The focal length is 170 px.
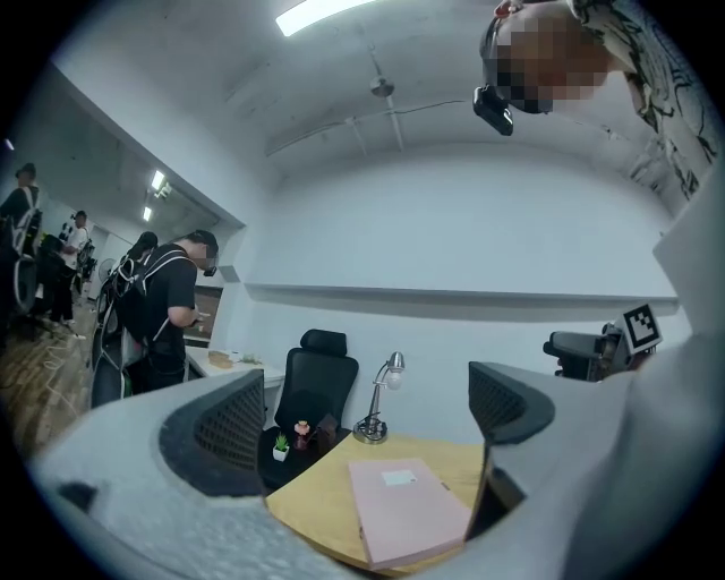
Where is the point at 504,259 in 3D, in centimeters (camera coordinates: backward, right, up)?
(-90.2, 87.4, 16.9)

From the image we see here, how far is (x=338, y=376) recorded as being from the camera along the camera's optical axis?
1052mm

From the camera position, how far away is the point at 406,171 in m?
1.395

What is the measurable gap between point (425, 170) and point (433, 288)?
1122 mm

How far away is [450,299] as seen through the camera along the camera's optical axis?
1089 millimetres

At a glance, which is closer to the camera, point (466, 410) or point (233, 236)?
point (466, 410)

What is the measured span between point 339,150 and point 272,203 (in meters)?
1.090

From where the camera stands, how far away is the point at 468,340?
3.188ft

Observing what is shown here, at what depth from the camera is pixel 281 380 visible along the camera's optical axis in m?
1.109

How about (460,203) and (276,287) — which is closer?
(460,203)

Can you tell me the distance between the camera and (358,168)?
1625 millimetres

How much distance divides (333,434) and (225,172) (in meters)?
2.506

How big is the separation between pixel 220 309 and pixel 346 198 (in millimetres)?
1862

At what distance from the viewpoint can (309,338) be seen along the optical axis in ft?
3.903

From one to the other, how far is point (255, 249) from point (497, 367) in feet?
7.222

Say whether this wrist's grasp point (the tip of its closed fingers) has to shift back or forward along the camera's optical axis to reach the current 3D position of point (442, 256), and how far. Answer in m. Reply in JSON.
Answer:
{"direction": "forward", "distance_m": 0.936}

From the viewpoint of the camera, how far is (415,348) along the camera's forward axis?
1066 mm

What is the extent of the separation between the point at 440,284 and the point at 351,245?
714 millimetres

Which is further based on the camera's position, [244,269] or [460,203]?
[244,269]

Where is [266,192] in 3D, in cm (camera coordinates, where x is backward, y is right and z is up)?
(-187.3, -128.5, 123.0)

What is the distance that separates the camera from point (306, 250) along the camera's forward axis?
1.454 m

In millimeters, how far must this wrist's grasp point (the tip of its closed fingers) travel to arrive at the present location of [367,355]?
1124

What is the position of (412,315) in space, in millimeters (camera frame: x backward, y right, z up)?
(-1139, 321, -197)

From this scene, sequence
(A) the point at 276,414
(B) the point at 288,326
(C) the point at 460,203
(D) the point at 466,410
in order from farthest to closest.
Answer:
(B) the point at 288,326 → (C) the point at 460,203 → (A) the point at 276,414 → (D) the point at 466,410

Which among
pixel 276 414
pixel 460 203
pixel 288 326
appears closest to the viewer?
pixel 276 414

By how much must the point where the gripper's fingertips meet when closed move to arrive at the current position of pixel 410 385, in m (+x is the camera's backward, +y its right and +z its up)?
(-0.889, 0.280, -0.588)

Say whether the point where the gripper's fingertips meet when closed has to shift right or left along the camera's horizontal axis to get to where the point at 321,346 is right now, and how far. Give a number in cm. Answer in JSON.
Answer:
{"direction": "left", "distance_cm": 32.9}
